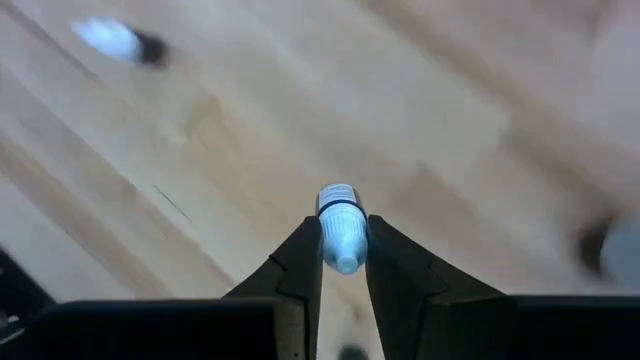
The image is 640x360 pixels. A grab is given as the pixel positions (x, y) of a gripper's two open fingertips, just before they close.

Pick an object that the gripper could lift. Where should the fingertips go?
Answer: [[130, 80], [142, 9]]

